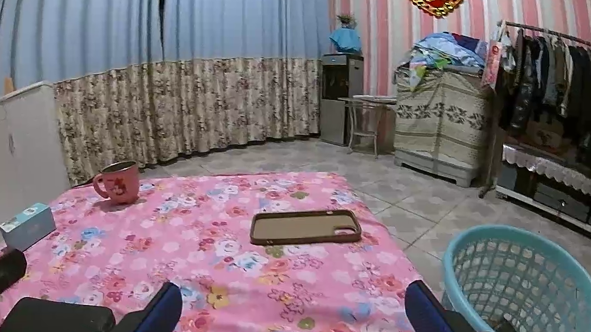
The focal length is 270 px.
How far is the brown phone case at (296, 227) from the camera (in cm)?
38.0
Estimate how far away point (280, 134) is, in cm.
295.9
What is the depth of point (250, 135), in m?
2.78
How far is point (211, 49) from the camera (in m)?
2.19
